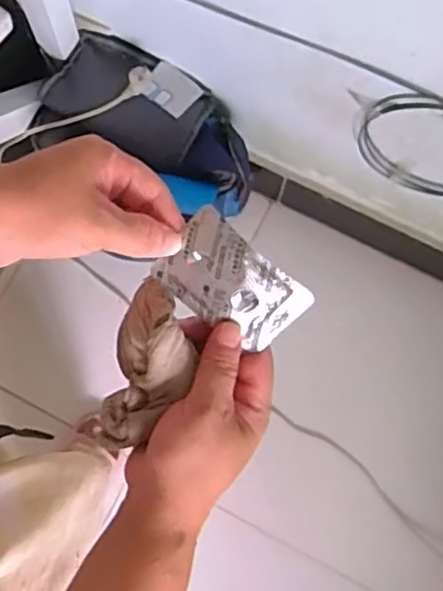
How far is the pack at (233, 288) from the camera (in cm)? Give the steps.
Opposite edges: (187, 222), (297, 319)
True size ≈ 8.3 cm
Apparent size = sqrt((297 - 187)^2 + (319 - 222)^2) = 147 px
Focal length ≈ 640 px
Distance from the camera = focal length * true size / apparent size = 640 * 8.3 / 147 = 36.1 cm
